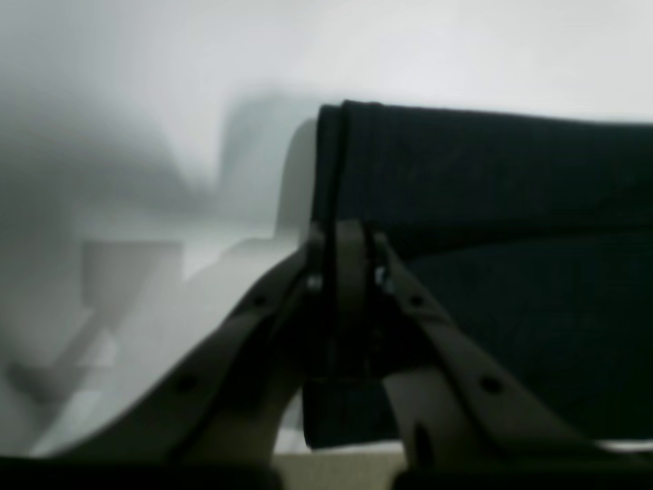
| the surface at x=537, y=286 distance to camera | 0.186 m. |
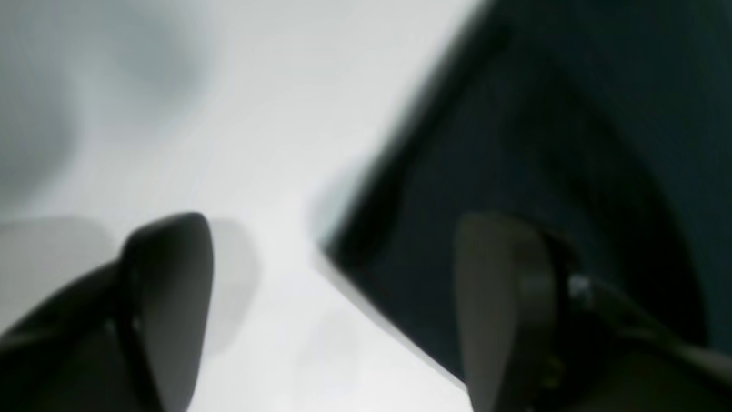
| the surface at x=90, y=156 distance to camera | 0.146 m. |
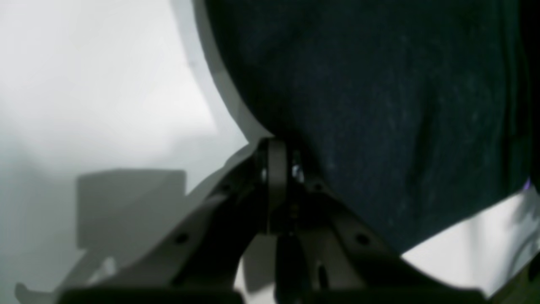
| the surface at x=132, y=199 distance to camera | 0.102 m. |
